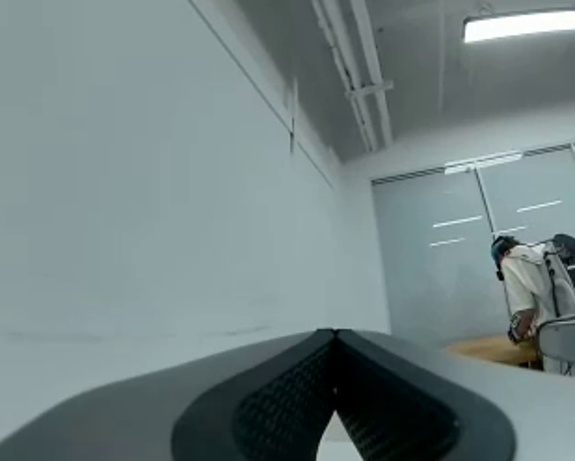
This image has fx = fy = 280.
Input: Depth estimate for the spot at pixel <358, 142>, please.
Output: I'd say 2.80 meters.
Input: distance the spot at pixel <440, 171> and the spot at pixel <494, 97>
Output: Roughly 1.11 meters in a straight line.
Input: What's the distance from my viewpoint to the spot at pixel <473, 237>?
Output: I'd say 2.16 meters.
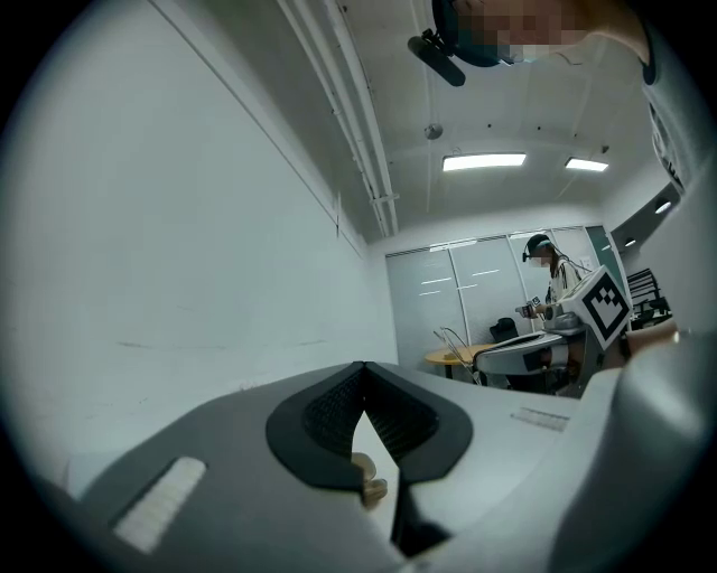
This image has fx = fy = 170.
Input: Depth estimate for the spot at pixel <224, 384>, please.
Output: I'd say 0.40 meters.
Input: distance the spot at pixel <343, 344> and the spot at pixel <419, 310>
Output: Roughly 1.50 meters in a straight line.
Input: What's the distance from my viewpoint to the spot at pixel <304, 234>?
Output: I'd say 1.01 meters.
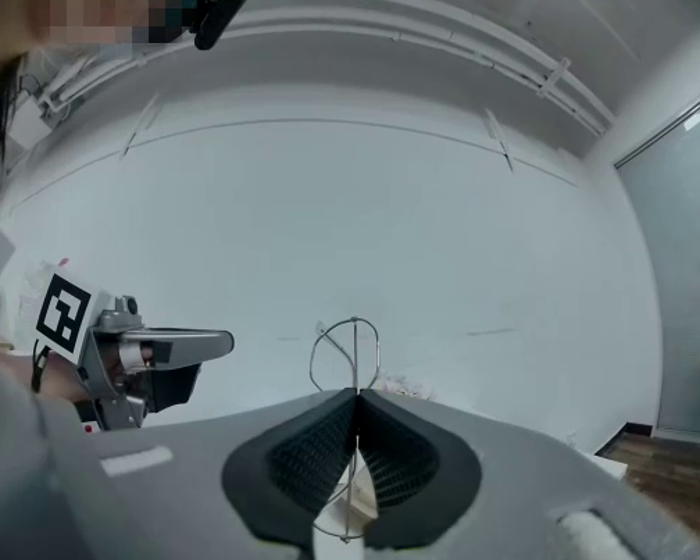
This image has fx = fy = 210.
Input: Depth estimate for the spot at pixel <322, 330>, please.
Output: I'd say 0.72 meters.
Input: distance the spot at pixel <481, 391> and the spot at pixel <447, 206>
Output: Roughly 0.81 meters in a straight line.
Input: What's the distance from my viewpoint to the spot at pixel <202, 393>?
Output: I'd say 0.62 meters.
